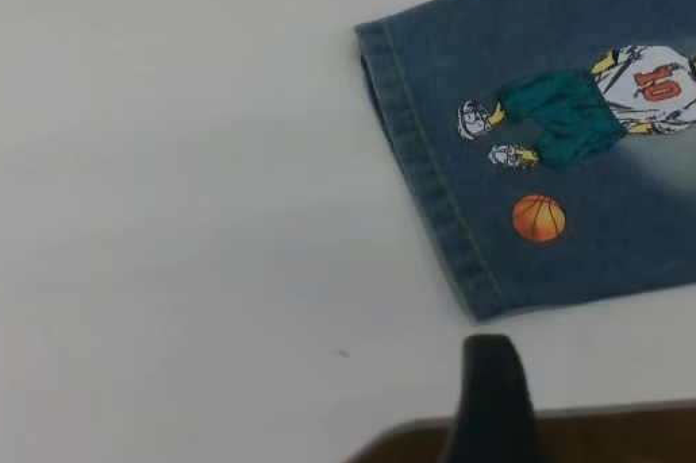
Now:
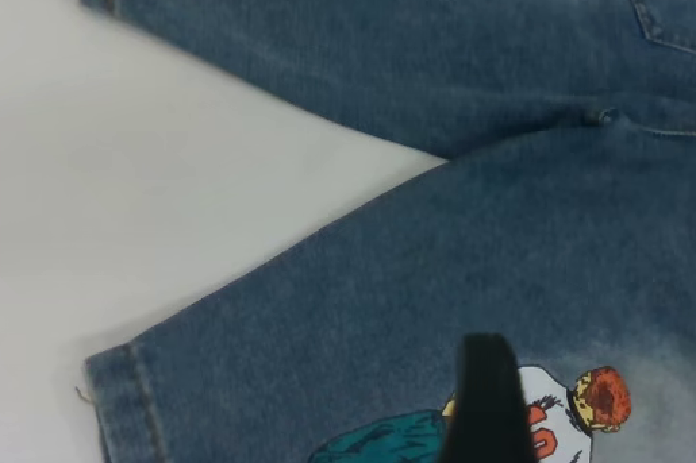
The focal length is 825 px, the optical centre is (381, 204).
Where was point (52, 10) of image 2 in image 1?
out of view
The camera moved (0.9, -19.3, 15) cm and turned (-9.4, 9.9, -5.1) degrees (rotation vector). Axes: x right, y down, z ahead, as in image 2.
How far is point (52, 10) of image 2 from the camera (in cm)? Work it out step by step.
In image 1: out of view, so can't triangulate
Depth ≈ 28.0 cm
